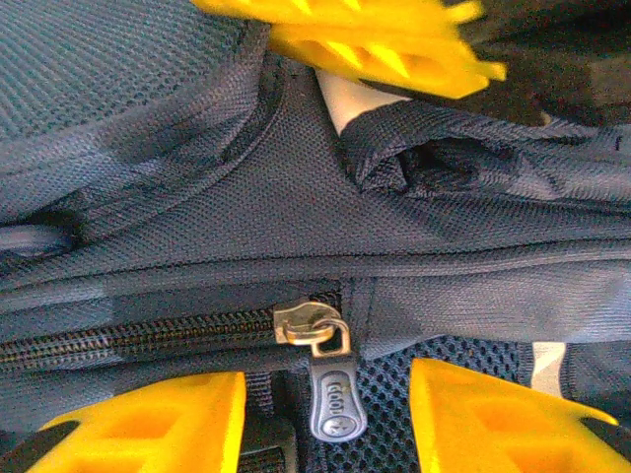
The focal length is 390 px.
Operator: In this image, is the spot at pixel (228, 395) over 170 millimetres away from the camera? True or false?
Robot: False.
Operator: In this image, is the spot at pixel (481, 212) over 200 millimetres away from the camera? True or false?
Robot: False.
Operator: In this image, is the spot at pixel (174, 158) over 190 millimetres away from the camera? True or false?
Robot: False.
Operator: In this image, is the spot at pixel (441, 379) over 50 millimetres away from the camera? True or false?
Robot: True.
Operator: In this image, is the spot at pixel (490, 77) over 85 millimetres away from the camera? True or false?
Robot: False.
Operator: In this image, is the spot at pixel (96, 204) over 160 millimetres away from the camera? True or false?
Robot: False.
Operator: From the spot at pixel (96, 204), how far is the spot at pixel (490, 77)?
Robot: Around 74 millimetres.
